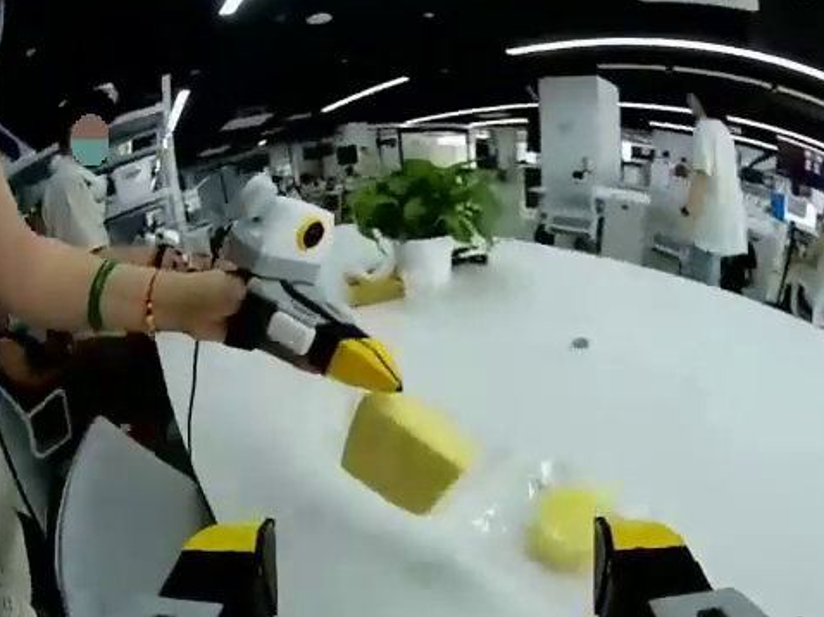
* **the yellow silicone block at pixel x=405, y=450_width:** 8.1 centimeters
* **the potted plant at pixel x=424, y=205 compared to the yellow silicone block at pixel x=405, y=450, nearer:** The yellow silicone block
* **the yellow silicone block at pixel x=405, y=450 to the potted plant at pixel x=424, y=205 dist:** 67.7 centimeters
